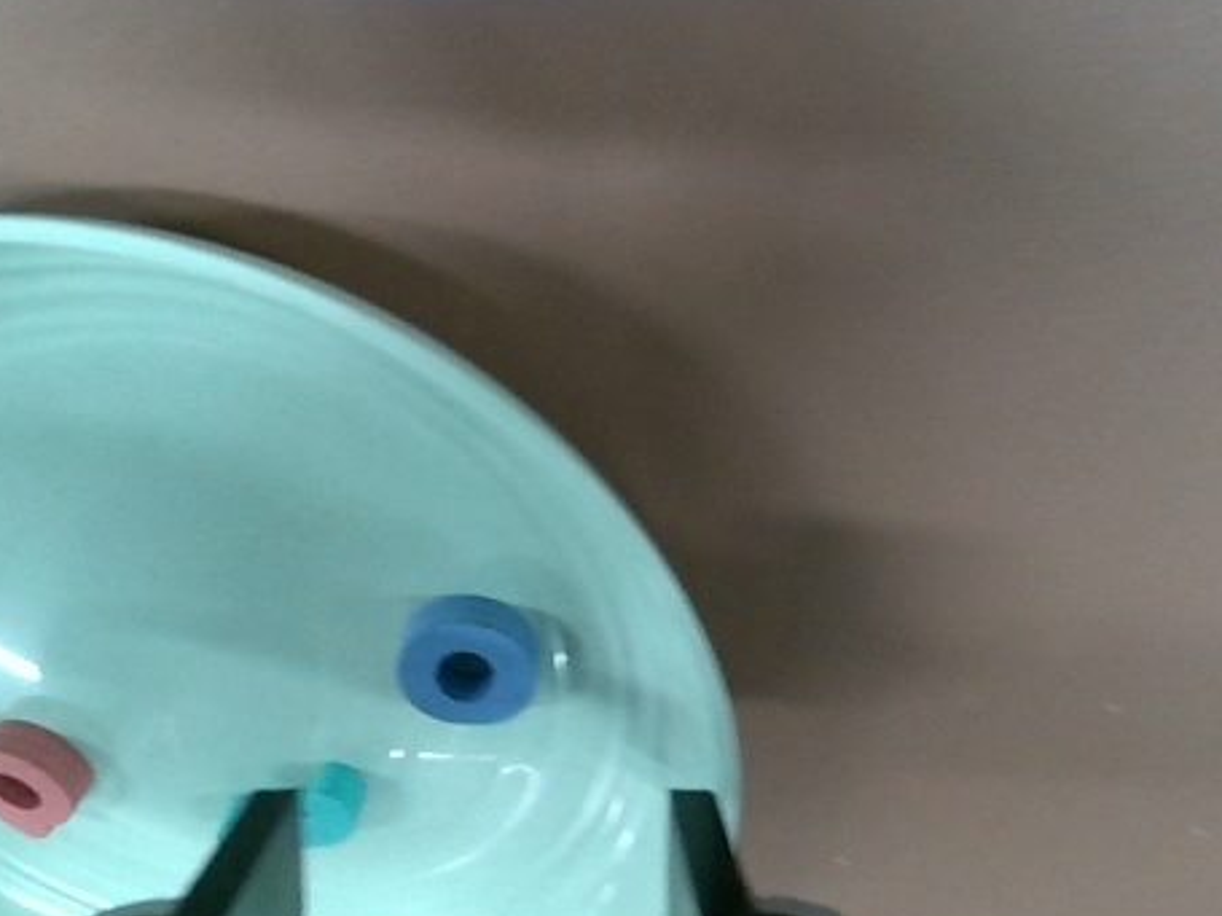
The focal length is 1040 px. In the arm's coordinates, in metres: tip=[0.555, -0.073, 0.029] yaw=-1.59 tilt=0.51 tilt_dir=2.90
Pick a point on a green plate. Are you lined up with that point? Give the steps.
Green plate: pixel (84, 409)
Where the gripper would land: (509, 708)
Error right in the image ≈ -0.070 m
Error up in the image ≈ 0.055 m
Image right, in the arm's axes = (cos(yaw), sin(yaw)) = (cos(-1.59), sin(-1.59)) = (-0.019, -1.000)
Image up, in the arm's axes = (-sin(yaw), cos(yaw)) = (1.000, -0.019)
Move = error right × image right + error up × image up = -0.070 × (-0.019, -1.000) + 0.055 × (1.000, -0.019) = (0.056, 0.069) m
Target = tip + move = (0.555, -0.073) + (0.056, 0.069) = (0.611, -0.004) m
Length of the move = √(0.056² + 0.069²) = 0.089 m
Lined up (within 0.02 m)? 0.089 ≥ 0.02, so no
